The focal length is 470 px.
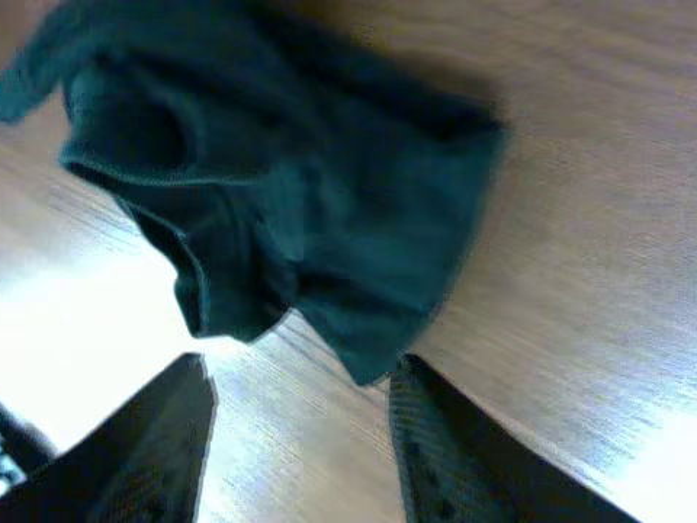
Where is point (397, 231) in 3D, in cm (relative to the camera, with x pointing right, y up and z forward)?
(1.8, 1.2, 18.5)

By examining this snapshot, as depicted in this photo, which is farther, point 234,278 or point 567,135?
point 234,278

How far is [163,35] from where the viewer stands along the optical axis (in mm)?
176

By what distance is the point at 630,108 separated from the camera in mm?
162

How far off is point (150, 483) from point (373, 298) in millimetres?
136

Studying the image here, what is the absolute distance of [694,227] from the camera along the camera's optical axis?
0.537 feet

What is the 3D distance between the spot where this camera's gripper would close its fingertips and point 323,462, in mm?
201

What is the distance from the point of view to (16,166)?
0.358 metres

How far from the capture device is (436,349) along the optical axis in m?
0.221

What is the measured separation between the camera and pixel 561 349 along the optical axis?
194 millimetres

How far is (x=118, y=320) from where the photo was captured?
34.4 cm

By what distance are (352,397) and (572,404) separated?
104 millimetres

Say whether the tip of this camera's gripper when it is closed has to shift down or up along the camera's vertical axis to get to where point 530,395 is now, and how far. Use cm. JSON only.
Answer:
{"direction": "down", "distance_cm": 2.2}

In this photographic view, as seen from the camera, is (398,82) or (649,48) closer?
(649,48)

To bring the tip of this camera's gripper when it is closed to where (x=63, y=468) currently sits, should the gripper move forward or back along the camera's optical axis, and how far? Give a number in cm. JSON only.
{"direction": "back", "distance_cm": 3.8}

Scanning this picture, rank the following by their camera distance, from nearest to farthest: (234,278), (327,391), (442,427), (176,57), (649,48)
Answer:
1. (442,427)
2. (649,48)
3. (176,57)
4. (234,278)
5. (327,391)

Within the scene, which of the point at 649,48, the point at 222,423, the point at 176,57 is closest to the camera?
the point at 649,48

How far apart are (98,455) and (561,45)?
0.179 m

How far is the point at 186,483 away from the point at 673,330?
169mm

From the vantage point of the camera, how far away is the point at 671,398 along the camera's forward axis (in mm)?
181

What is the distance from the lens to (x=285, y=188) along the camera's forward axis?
0.604 ft

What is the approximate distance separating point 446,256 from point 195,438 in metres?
0.121

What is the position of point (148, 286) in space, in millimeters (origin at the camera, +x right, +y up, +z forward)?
(-139, -18, 314)

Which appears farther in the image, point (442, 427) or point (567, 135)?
point (567, 135)

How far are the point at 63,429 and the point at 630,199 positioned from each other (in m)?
0.517

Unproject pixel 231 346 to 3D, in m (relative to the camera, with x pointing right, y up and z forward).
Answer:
(-0.073, -0.053, 0.289)

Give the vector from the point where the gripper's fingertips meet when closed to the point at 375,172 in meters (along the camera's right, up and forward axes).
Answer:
(0.020, 0.069, 0.088)
